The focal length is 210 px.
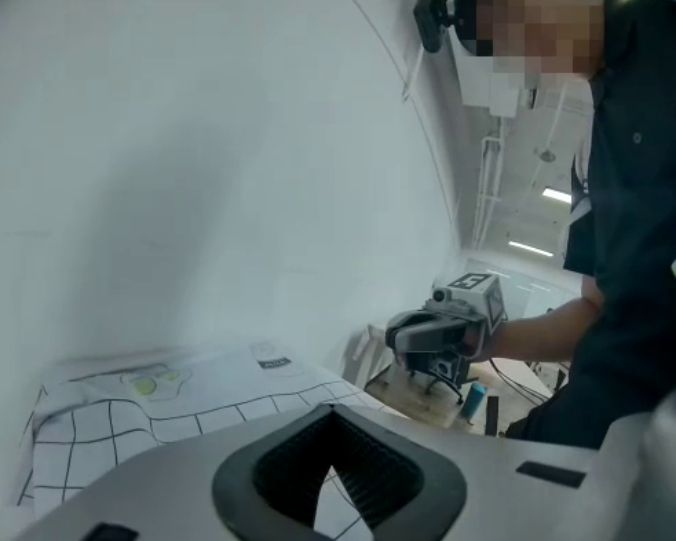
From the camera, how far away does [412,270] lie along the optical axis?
1.88 metres

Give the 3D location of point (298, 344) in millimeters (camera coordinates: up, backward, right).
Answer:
(-296, -783, -160)

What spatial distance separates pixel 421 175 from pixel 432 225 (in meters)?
0.76

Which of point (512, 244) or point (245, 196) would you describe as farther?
point (512, 244)

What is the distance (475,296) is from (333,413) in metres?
0.24

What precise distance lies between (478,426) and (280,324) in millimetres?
2082

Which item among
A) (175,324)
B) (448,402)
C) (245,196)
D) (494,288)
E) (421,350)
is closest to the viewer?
(421,350)

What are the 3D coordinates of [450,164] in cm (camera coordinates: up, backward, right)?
(131.8, -227.9, 136.1)

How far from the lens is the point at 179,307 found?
1.296ft

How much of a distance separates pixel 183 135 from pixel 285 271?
454mm

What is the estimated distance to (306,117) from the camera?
1.893ft

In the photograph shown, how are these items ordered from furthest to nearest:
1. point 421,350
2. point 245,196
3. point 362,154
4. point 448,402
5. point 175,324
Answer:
point 448,402
point 362,154
point 245,196
point 175,324
point 421,350

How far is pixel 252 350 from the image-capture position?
1.702ft

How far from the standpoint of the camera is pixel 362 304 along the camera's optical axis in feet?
3.90

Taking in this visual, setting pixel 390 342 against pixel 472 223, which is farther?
pixel 472 223

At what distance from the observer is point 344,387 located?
1.516 feet

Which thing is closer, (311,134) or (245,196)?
(245,196)

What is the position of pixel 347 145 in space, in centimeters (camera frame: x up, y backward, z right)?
(48.7, -75.9, 3.9)

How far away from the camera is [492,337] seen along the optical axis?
0.26m

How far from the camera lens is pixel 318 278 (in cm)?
79.8

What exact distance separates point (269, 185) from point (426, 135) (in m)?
1.46

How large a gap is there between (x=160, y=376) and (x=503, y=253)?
23.327ft

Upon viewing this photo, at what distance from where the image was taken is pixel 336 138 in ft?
2.31
